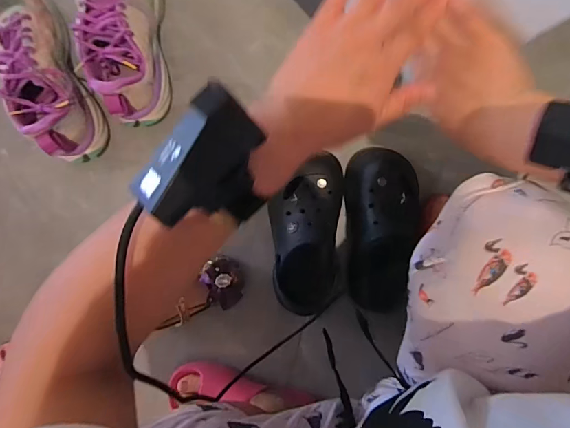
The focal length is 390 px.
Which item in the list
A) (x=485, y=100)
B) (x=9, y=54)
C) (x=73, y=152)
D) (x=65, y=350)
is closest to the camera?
(x=65, y=350)

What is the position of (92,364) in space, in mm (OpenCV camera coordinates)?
(-115, 91, 248)

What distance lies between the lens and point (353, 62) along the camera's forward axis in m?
0.248

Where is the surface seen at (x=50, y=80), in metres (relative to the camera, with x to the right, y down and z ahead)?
(-0.294, -0.170, 0.517)

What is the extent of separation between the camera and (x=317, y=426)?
399mm

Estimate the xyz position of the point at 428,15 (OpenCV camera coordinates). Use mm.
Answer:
(98, -136, 257)

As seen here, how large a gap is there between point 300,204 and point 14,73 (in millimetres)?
398

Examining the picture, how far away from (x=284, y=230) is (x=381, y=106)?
1.106 ft

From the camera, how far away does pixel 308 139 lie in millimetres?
255

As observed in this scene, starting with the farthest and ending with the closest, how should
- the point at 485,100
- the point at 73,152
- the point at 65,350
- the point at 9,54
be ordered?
the point at 73,152, the point at 9,54, the point at 485,100, the point at 65,350

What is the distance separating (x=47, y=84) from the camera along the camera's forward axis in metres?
0.517

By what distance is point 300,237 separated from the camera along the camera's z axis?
0.553m

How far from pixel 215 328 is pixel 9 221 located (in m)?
0.357

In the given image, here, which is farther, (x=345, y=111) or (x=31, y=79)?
(x=31, y=79)

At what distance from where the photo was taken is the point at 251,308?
0.642 m

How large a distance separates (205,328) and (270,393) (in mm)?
145

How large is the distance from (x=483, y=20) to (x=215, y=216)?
9.30 inches

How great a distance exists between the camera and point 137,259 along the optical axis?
23.8 centimetres

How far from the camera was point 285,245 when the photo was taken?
56.4 cm

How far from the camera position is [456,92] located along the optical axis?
0.283 metres

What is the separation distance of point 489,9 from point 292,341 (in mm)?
539
